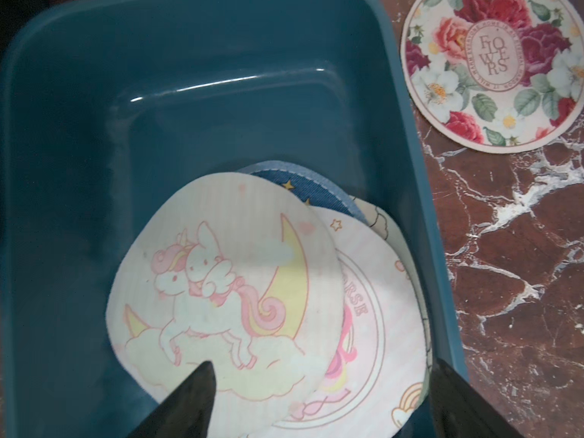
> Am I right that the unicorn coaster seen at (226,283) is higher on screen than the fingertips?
yes
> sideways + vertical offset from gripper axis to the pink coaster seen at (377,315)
right by 3.9 cm, then down by 4.7 cm
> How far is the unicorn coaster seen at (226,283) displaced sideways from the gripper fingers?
left by 7.0 cm
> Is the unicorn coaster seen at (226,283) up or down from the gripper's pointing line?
down
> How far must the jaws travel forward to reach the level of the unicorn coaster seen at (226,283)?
approx. 8.9 cm
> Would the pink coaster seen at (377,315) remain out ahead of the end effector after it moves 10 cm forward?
no
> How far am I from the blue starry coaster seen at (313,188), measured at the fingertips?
approx. 13.5 cm
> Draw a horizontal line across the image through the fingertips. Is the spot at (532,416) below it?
yes
